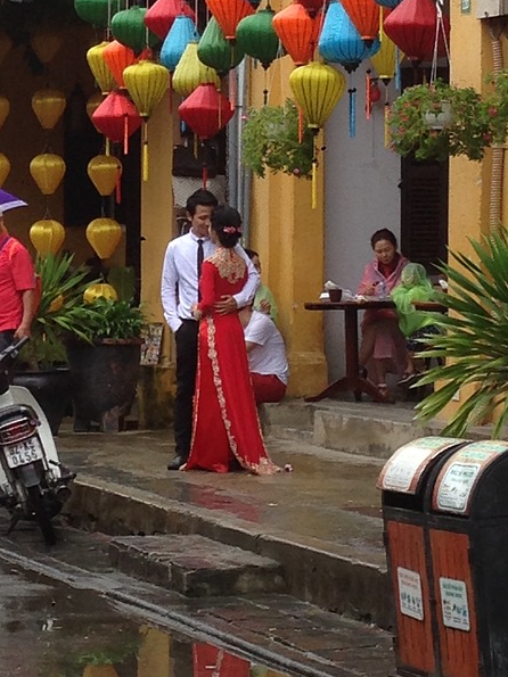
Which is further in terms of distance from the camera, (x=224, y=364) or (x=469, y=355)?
(x=224, y=364)

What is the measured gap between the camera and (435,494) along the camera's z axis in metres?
8.14

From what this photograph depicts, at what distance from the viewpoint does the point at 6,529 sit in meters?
13.4

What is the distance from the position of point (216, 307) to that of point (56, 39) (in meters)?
8.40

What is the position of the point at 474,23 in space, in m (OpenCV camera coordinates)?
(1.65, -2.36, 14.65)

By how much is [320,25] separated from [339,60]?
550 millimetres

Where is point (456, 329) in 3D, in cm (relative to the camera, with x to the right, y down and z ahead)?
(101, -5, 990)

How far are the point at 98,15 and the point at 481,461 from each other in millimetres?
10372

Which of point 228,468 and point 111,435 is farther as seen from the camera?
point 111,435

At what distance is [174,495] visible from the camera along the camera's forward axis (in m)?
13.6

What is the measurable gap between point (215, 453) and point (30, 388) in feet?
9.08

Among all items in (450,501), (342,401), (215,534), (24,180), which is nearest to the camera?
(450,501)

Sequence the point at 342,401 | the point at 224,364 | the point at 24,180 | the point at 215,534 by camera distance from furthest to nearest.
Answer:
the point at 24,180, the point at 342,401, the point at 224,364, the point at 215,534

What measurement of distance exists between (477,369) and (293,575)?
2.09 meters

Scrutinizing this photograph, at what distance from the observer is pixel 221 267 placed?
14522 mm

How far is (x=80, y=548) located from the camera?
12.7 meters

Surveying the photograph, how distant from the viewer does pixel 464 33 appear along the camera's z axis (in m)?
14.8

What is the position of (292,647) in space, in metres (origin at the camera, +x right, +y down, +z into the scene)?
(0.18, 1.48, 9.56)

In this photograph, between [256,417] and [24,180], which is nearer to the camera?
[256,417]

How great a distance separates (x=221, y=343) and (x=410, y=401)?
8.48 feet

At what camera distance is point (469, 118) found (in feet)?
43.9

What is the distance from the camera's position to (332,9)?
1342 cm

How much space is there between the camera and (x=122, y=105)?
17.3m
